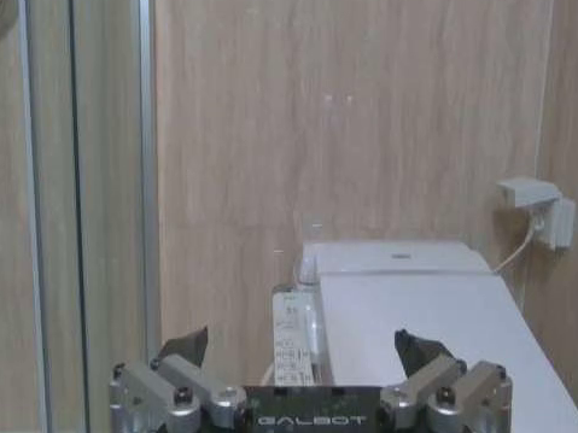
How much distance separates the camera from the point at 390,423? 0.132 m
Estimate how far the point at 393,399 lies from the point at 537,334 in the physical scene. 1.190 m
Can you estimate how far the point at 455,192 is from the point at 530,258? 0.268 m
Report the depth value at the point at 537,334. 1.101 m
